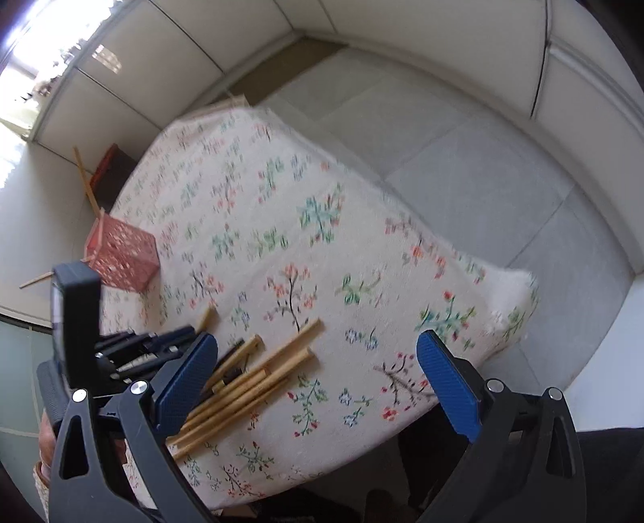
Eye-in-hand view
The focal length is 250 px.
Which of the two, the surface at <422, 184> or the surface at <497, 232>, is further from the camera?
surface at <422, 184>

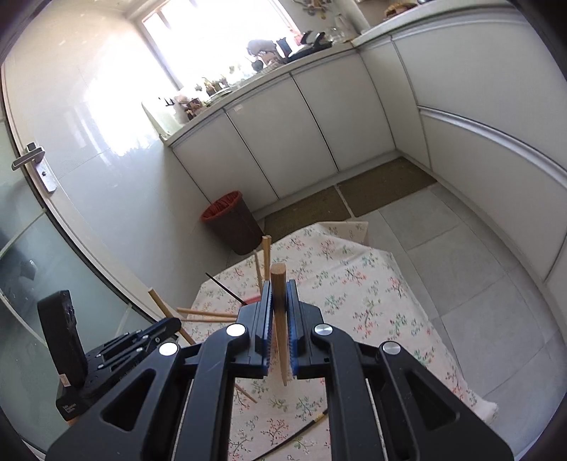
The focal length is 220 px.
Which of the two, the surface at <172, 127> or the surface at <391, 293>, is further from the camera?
surface at <172, 127>

